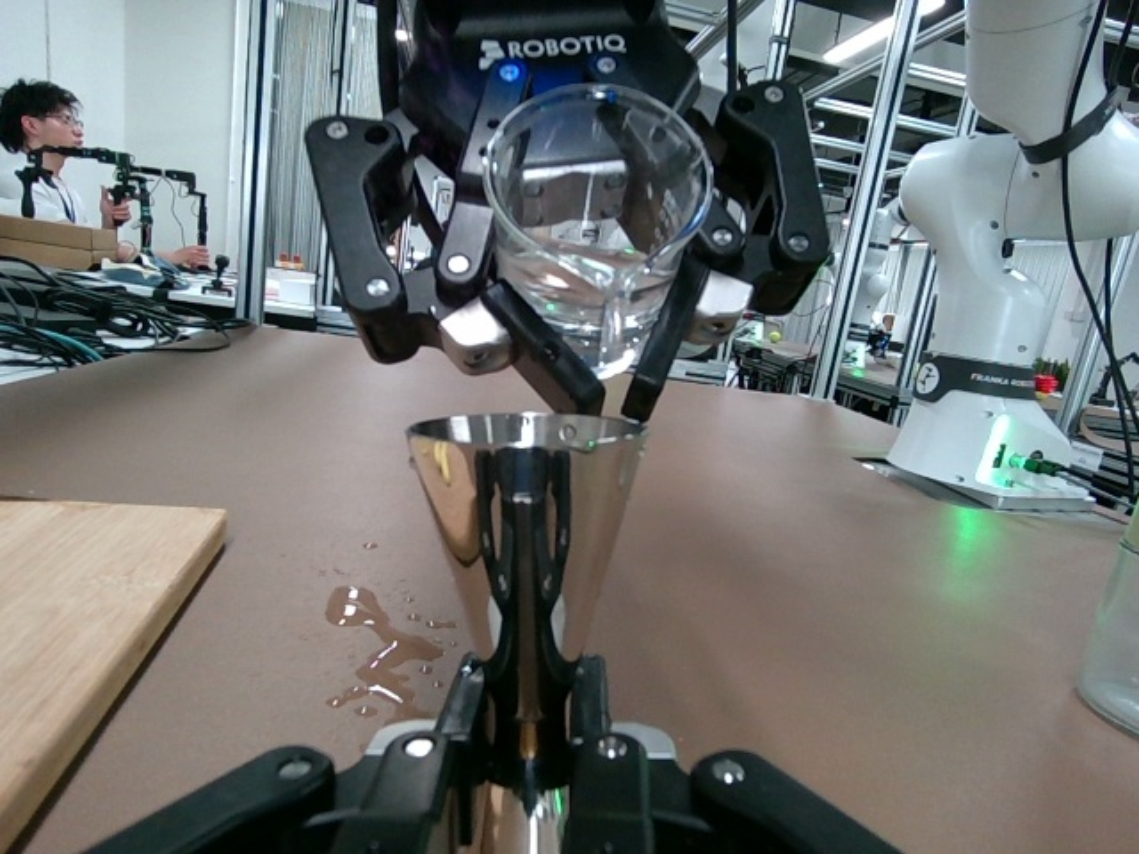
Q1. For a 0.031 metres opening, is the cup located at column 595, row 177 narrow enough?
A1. No.

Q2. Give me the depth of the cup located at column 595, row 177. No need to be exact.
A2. 20 centimetres.

